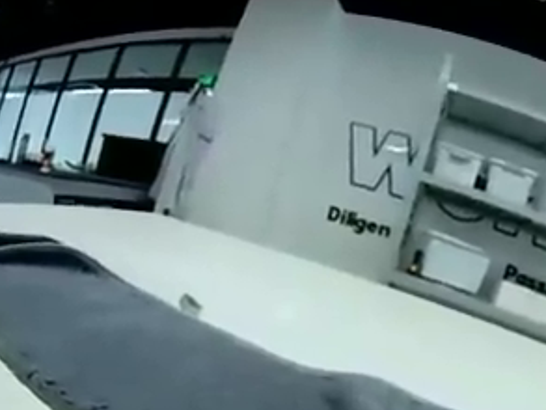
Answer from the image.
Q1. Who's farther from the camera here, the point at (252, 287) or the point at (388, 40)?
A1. point at (388, 40)

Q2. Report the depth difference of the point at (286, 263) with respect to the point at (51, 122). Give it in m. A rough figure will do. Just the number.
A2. -4.1

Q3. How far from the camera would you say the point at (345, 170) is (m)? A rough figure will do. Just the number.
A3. 2.8

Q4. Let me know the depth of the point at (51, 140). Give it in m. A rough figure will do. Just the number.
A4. 4.9

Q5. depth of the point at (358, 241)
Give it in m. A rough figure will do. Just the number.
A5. 2.7

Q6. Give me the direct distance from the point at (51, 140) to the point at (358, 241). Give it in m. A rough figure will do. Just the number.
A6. 4.5

